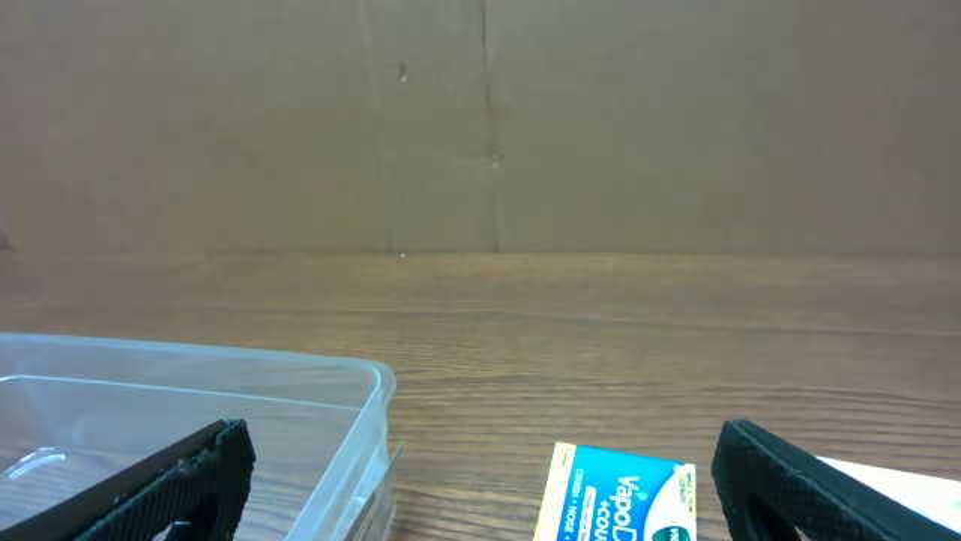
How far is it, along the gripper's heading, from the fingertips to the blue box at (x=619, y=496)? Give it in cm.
11.8 cm.
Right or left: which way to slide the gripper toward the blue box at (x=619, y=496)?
Right.
